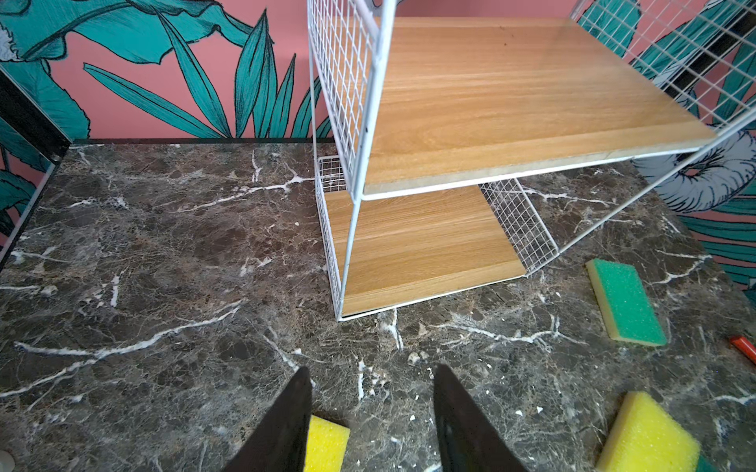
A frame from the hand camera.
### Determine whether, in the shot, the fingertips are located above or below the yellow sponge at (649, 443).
The fingertips appear above the yellow sponge at (649, 443) in the shot.

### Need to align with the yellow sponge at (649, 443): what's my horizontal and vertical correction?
Move 323 millimetres right and 255 millimetres down.

